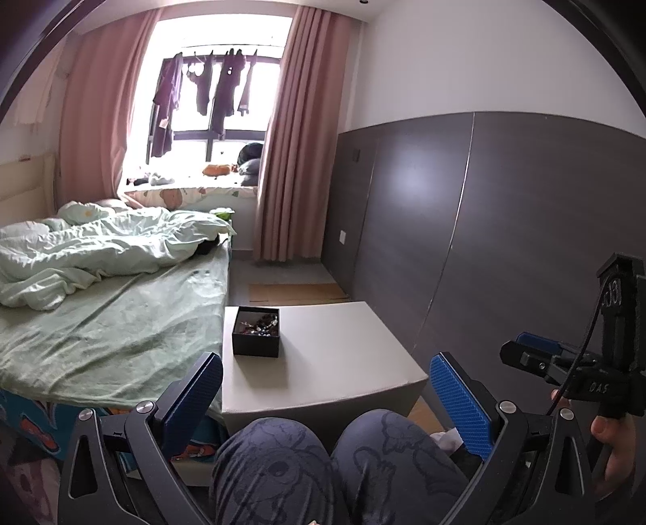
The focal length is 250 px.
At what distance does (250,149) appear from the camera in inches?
75.17

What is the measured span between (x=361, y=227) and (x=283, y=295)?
0.68 m

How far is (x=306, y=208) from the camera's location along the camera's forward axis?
1.97 m

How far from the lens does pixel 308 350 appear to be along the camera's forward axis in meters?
0.56

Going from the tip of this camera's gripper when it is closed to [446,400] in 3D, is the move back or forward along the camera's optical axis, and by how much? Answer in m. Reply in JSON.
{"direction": "back", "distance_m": 0.042}

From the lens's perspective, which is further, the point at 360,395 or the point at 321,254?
the point at 321,254

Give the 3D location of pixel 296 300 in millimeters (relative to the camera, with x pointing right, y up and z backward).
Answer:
(-187, -131, -1623)

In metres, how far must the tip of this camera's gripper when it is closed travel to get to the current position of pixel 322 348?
0.46

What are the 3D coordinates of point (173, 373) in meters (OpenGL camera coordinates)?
(-0.305, -0.186, -0.406)

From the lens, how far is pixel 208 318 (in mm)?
607

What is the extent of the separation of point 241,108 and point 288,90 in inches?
23.30

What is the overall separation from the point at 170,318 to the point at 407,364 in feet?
2.00

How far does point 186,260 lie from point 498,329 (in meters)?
1.18

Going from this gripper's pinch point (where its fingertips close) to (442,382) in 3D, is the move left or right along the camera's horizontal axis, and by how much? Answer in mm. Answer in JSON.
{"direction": "right", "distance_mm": 52}

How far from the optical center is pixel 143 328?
49.4 centimetres

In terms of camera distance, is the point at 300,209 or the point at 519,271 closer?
the point at 519,271

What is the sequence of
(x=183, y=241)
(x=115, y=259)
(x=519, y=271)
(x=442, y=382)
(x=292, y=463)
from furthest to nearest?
1. (x=183, y=241)
2. (x=115, y=259)
3. (x=519, y=271)
4. (x=292, y=463)
5. (x=442, y=382)

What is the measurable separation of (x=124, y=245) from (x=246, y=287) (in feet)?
3.29

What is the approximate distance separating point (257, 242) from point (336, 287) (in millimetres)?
733

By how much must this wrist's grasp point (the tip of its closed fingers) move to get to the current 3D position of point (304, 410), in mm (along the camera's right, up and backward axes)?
(-37, -201, -276)

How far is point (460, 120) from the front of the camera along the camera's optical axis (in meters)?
0.71

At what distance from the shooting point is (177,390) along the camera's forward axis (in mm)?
76

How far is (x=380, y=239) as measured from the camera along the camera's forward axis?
1333 mm

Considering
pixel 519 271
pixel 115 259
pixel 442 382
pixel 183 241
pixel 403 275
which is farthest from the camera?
pixel 403 275

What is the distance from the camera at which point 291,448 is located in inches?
10.15

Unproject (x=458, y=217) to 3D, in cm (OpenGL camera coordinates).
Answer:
(49.1, 23.1, -80.1)

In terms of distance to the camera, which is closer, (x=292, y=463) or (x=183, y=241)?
(x=292, y=463)
